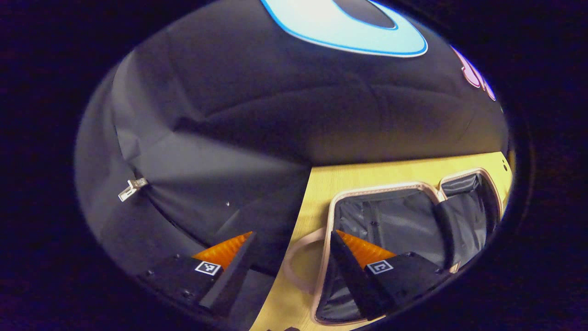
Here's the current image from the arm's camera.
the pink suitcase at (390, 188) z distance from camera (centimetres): 26.0
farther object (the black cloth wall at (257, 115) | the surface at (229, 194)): surface at (229, 194)
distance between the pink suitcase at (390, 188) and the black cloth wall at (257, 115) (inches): 12.6
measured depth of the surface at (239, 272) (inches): 2.8
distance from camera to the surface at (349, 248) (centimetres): 10.0
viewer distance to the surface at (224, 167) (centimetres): 37.3
